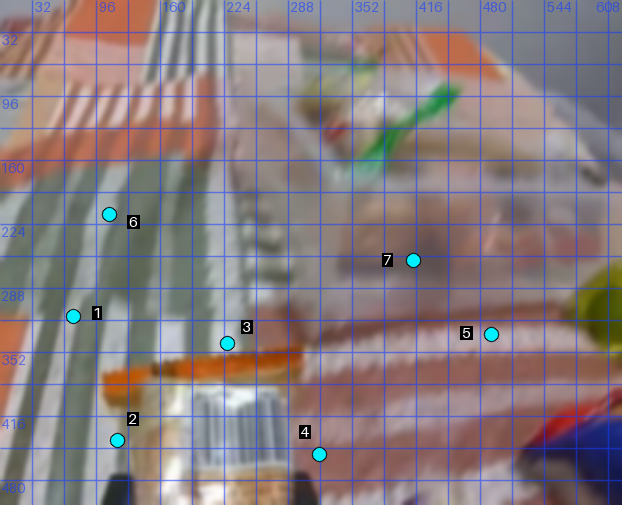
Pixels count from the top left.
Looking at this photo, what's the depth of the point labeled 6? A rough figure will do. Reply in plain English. Along the camera's viewing axis, the point labeled 6 is 25 cm out.
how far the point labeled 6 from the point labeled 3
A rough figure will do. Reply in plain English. The straight-line distance between the point labeled 6 and the point labeled 3 is 10 cm.
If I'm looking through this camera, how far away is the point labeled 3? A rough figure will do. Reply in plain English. The point labeled 3 sits 21 cm from the camera.
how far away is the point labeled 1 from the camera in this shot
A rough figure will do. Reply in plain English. In camera coordinates, the point labeled 1 has a depth of 20 cm.
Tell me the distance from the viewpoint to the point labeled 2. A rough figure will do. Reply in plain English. By my estimate, the point labeled 2 is 16 cm from the camera.
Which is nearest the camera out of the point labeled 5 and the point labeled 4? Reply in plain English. Between the point labeled 5 and the point labeled 4, the lens is nearest to the point labeled 4.
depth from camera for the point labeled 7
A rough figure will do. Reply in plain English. The camera sees the point labeled 7 at a depth of 21 cm.
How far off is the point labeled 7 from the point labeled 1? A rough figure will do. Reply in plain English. The actual distance between the point labeled 1 and the point labeled 7 is close to 15 cm.
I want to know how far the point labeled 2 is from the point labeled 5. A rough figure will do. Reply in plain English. Straight-line distance, the point labeled 2 to the point labeled 5: 17 cm.
